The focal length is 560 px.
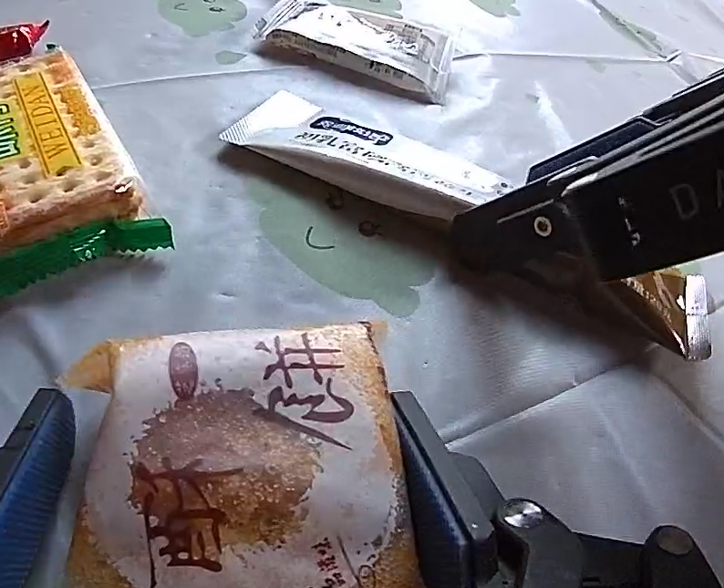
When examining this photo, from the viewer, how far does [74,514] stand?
96 mm

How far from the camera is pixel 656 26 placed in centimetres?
37.6

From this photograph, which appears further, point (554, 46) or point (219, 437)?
point (554, 46)

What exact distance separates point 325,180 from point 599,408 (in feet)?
0.356

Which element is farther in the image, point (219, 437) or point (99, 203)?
point (99, 203)

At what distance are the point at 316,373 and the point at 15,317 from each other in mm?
81

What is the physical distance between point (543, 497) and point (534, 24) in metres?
0.293

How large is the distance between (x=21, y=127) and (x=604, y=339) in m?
0.189

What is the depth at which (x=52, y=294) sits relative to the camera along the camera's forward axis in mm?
130

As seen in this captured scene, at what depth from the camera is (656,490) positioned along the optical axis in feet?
0.428

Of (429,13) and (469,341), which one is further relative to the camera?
(429,13)

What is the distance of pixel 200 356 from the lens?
104 mm

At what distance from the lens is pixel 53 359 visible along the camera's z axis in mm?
120

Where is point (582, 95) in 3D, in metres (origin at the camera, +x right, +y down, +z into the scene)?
(0.120, -0.098, 0.265)

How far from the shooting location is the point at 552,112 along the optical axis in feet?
0.801

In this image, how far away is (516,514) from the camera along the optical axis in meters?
0.081

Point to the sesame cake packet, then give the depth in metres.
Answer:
(246,519), 0.086 metres

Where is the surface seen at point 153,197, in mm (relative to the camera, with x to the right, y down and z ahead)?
(-63, -29, 160)
